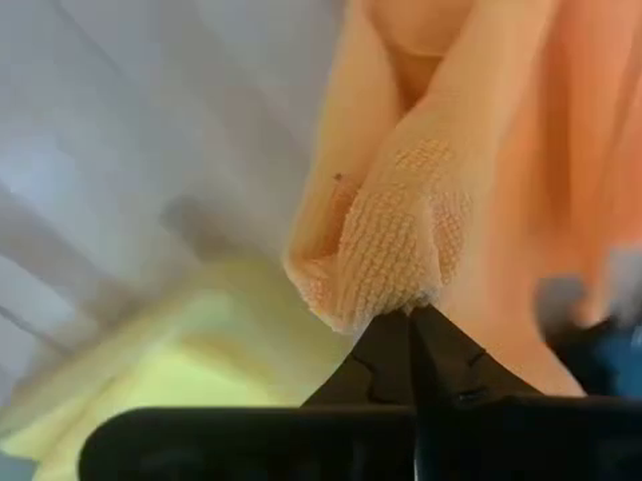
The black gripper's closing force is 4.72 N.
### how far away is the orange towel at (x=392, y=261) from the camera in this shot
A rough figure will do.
approx. 96 millimetres

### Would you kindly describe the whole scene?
A black gripper at the bottom of the view is pinching a piece of orange cloth with a textured patch near its tip. A pale yellow-green cloth lies at the lower left on a blurry greyish surface. At the right edge there is a dark blue, out-of-focus shape that is hard to identify.

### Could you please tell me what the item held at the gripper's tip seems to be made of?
Soft, textured fabric

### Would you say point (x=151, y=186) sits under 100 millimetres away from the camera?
no

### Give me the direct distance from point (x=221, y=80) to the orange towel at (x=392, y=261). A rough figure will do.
approx. 133 millimetres

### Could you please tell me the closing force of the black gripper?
4.72 N

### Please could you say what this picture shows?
It shows a close-up of a black gripper holding an orange cloth, with a yellow-green cloth on the greyish surface behind it.

